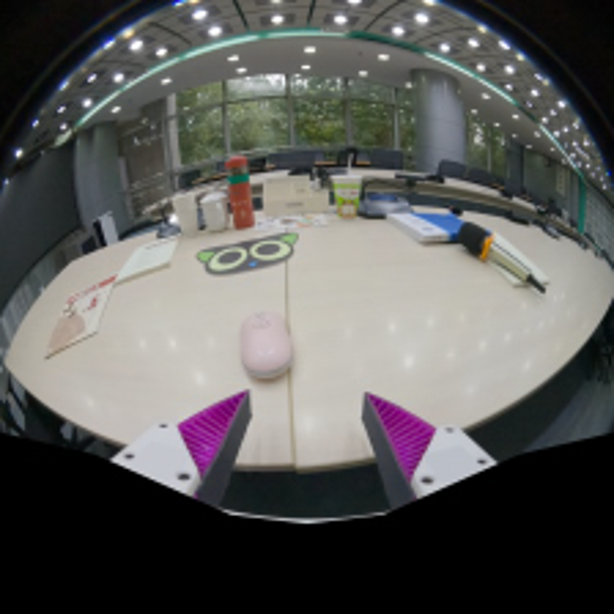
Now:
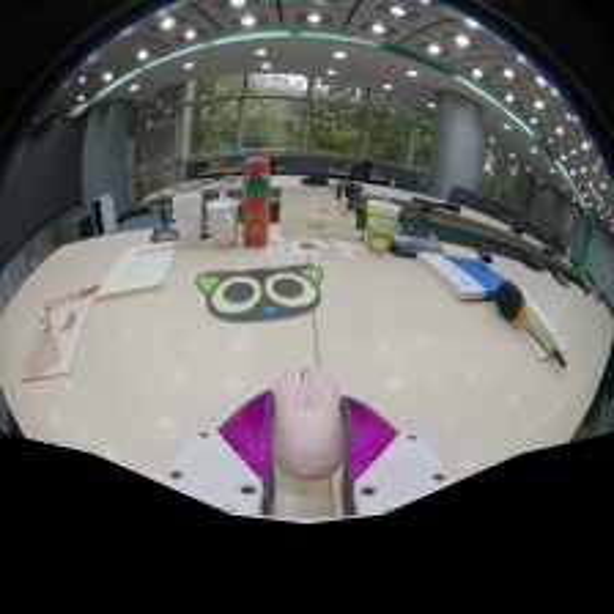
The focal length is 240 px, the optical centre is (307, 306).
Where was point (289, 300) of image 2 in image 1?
[268, 256]
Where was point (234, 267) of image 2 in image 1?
[226, 242]
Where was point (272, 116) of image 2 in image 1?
[258, 117]
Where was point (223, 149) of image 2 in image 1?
[213, 155]
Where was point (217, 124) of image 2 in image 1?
[204, 132]
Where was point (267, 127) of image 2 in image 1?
[254, 128]
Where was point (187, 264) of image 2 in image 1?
[189, 247]
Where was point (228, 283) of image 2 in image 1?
[222, 253]
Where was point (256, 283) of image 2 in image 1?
[243, 250]
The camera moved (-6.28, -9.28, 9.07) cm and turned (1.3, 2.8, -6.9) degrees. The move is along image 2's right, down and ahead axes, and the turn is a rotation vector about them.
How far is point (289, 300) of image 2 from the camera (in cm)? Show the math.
Same point in image 1: (268, 256)
Lens distortion: small
Corrected for the turn = (268, 256) rotated by (-1.3, -2.8, 6.9) degrees = (262, 256)
Disparity in y = 256 - 300 = -44 px
Pixels from centre = 256 - 306 = -50 px
Depth = (focal length × move down - pixels from centre × move ahead) / disparity = (240 × (-9.28) - (-50) × 9.07) / (-44) = (-2227.2 - (-453.5)) / (-44) = -1773.7 / (-44) = 40.3 cm
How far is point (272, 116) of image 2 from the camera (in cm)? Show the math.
Same point in image 1: (258, 117)
Lens distortion: too large to triangulate
Depth by eye ≈ 374.6 cm
